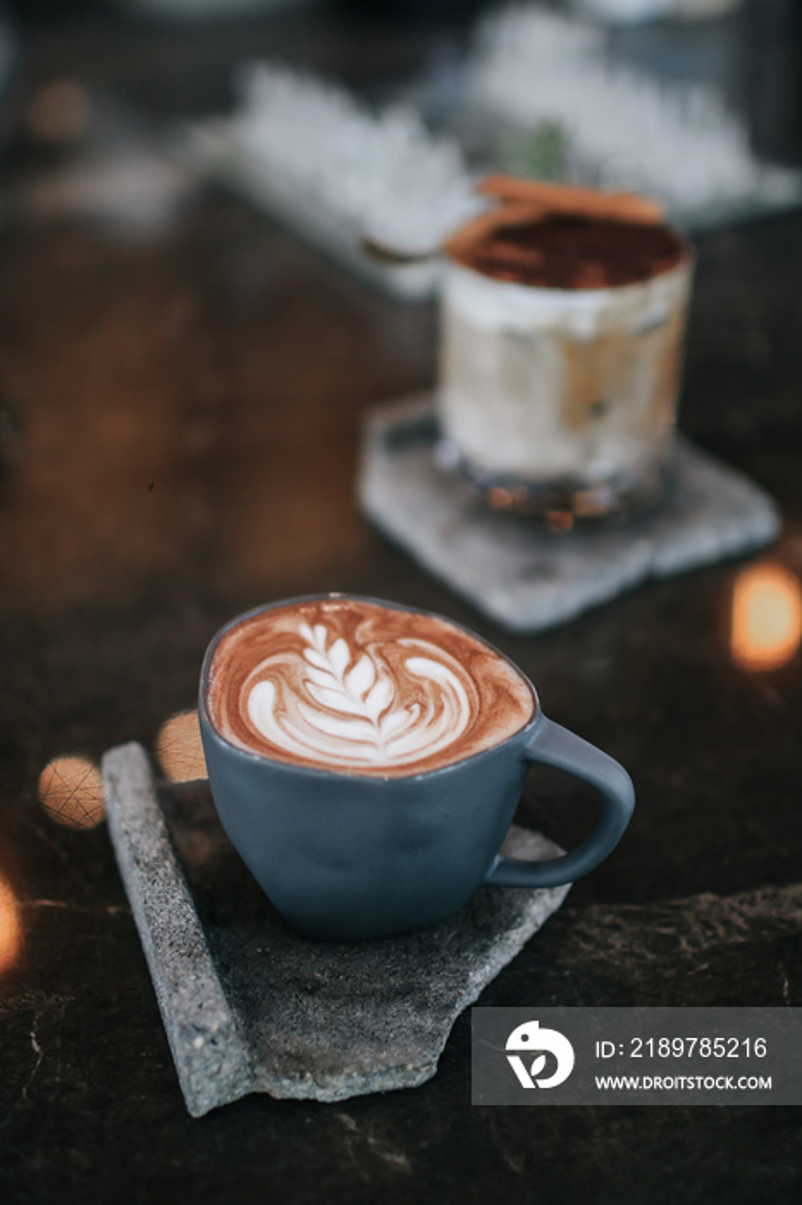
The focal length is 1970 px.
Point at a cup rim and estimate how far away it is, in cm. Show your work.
Pixel: (346, 770)
Endpoints: (202, 677), (539, 715)
Size in pixels = √((539 - 202)² + (715 - 677)²) = 339 px
Physical size ≈ 9.1 cm
Distance = focal length × physical size / size in pixels = 1970 × 9.1 / 339 = 52.9 cm
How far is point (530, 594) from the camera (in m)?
0.76
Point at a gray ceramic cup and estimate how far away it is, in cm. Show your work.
Pixel: (398, 827)
Endpoints: (226, 830), (629, 816)
Size in pixels = √((629 - 226)² + (830 - 816)²) = 403 px
Physical size ≈ 11.1 cm
Distance = focal length × physical size / size in pixels = 1970 × 11.1 / 403 = 54.3 cm
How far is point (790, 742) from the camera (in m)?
0.69
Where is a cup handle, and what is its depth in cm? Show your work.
Pixel: (610, 820)
Endpoints: (548, 885), (592, 746)
Size in pixels = √((592 - 548)² + (885 - 746)²) = 146 px
Physical size ≈ 4.1 cm
Distance = focal length × physical size / size in pixels = 1970 × 4.1 / 146 = 55.3 cm
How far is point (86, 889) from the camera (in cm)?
61.9
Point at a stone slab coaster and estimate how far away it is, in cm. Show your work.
Pixel: (286, 975)
Endpoints: (128, 892), (455, 1019)
Size in pixels = √((455 - 128)² + (1019 - 892)²) = 351 px
Physical size ≈ 10.0 cm
Distance = focal length × physical size / size in pixels = 1970 × 10.0 / 351 = 56.1 cm
